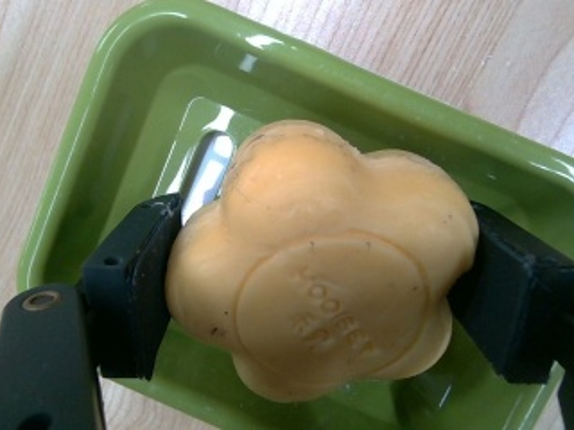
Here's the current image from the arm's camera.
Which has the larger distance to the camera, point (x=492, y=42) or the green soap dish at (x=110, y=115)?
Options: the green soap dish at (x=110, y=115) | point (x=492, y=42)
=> point (x=492, y=42)
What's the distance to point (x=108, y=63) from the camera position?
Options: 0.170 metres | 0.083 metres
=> 0.083 metres
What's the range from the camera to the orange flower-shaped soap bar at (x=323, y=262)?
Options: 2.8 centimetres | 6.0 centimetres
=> 6.0 centimetres
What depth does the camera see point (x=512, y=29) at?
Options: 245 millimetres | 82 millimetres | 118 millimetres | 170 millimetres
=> 118 millimetres
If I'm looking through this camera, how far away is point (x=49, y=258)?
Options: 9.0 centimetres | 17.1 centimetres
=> 9.0 centimetres
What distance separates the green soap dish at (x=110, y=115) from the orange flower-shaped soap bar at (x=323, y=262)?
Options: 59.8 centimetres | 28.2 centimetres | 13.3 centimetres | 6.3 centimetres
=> 6.3 centimetres
